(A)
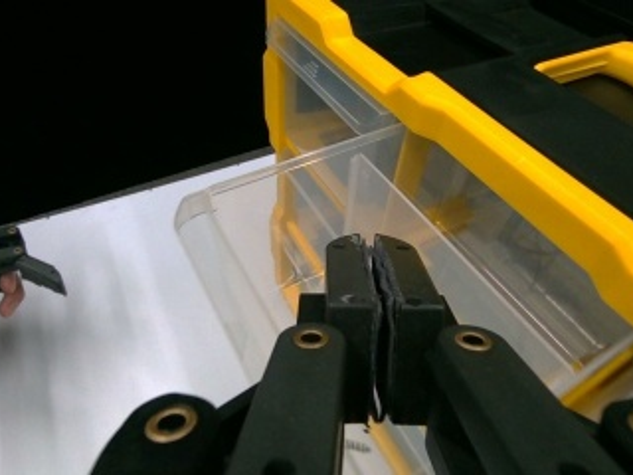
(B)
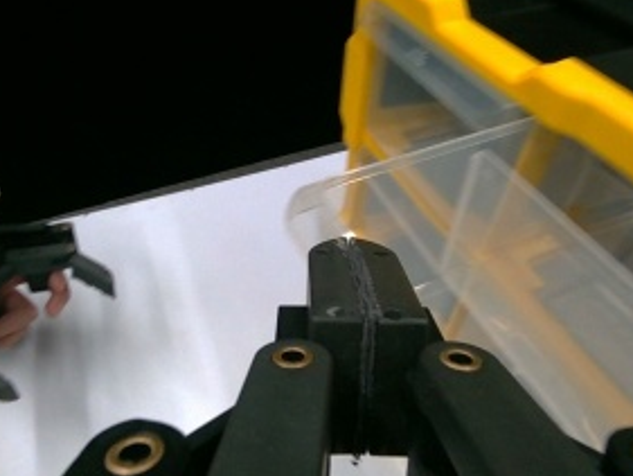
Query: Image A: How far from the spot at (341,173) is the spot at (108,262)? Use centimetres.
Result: 40.2 cm
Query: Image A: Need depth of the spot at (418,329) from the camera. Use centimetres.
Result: 7.5 cm
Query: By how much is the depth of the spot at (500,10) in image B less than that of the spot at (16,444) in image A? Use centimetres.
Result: 13.1 cm
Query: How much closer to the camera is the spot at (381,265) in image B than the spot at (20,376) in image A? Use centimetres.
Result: 30.6 cm
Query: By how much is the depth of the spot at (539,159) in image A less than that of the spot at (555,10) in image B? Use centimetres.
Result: 9.5 cm
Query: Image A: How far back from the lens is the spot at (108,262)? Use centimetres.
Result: 49.8 cm
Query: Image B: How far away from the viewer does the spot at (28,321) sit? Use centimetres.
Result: 39.3 cm
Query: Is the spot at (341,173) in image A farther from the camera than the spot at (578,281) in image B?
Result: yes
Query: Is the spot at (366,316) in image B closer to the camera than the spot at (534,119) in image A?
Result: yes
